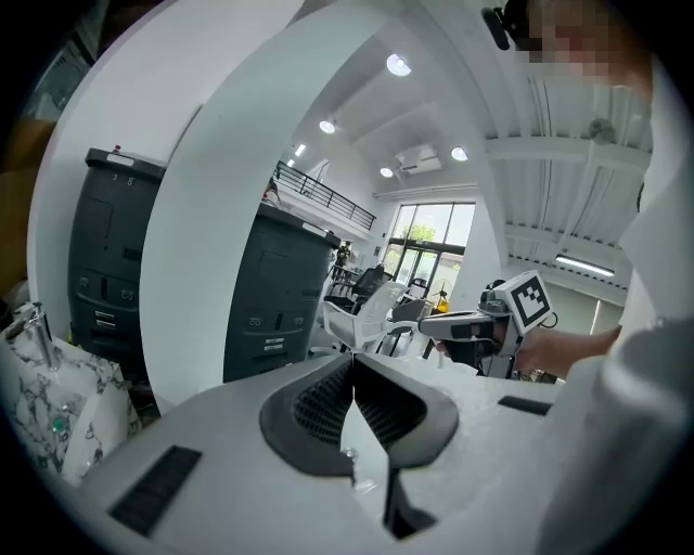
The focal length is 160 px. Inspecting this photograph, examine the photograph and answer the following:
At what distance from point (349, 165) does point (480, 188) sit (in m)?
5.342

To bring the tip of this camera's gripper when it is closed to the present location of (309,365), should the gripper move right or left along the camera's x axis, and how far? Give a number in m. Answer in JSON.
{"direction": "left", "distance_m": 0.030}

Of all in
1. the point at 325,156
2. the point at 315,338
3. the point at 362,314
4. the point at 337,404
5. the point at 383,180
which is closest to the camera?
the point at 337,404

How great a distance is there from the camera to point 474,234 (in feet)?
13.384

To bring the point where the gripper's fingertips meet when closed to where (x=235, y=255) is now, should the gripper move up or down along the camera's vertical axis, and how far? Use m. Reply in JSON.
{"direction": "up", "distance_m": 0.095}

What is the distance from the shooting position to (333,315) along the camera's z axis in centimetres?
123.6

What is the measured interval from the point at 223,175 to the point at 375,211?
24.947ft

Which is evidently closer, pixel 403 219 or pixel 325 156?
pixel 325 156

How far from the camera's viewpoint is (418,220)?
6.089 m

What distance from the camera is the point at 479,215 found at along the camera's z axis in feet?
13.061

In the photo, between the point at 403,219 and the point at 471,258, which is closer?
the point at 471,258

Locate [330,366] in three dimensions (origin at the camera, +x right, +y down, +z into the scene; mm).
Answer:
(-11, 52, 86)

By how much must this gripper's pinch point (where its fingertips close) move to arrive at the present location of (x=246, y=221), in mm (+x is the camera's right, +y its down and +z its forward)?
(-218, -163, 186)

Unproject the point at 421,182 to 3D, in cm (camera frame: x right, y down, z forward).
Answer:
(266.9, -342.3, 530.2)

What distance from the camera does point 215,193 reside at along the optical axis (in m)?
0.244

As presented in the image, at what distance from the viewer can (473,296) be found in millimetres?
3852

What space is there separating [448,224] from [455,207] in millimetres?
719

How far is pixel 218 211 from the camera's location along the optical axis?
258 millimetres

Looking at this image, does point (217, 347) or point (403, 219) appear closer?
point (217, 347)

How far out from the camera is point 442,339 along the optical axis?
222mm

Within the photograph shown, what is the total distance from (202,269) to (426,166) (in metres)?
6.601

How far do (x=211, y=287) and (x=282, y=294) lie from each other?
42.2 centimetres

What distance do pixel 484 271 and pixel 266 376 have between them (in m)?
5.224

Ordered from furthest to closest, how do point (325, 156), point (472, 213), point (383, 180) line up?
1. point (383, 180)
2. point (325, 156)
3. point (472, 213)

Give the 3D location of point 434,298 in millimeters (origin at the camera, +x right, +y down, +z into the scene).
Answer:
(2579, 715, 4605)

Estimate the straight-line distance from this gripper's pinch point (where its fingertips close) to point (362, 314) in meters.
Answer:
1.015

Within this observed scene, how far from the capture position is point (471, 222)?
14.667 ft
